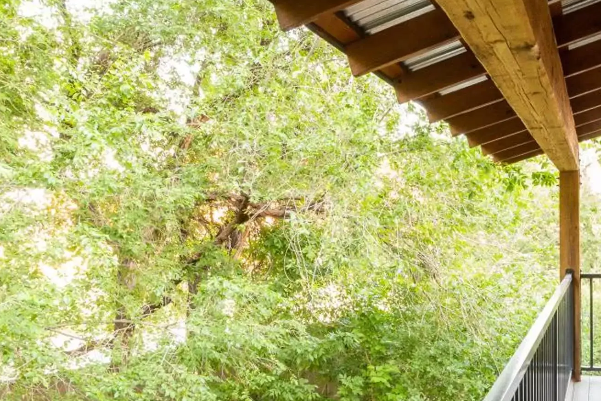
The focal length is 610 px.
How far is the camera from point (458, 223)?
22.6 feet

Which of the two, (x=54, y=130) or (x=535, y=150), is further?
(x=54, y=130)

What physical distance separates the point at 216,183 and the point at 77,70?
172 cm

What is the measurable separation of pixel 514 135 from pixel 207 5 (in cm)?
383

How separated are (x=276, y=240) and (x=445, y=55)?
429 cm

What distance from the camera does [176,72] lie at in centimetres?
715

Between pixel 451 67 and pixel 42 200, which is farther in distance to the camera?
pixel 42 200

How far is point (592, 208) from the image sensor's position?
11202 mm

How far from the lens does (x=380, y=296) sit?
22.5ft

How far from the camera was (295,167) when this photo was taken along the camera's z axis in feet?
21.3

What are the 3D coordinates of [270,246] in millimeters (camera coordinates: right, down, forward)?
(-279, 526, 6957)

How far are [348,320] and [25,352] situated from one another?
3.14 metres

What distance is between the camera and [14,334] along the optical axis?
17.4ft

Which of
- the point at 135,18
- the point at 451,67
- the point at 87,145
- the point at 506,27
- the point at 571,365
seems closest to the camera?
the point at 506,27

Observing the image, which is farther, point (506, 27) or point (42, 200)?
point (42, 200)

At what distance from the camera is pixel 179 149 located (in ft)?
22.3

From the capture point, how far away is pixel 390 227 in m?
6.68

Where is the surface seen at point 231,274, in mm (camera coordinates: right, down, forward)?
(-659, 790, 6575)

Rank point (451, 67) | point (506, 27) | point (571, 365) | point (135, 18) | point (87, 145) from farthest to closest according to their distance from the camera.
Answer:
point (135, 18)
point (87, 145)
point (571, 365)
point (451, 67)
point (506, 27)

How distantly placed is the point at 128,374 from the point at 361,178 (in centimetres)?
288

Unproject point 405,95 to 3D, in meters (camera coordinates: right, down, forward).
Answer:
(0.52, -0.50, 2.97)

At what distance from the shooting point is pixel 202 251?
6.84 m

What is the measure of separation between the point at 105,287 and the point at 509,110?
403 cm
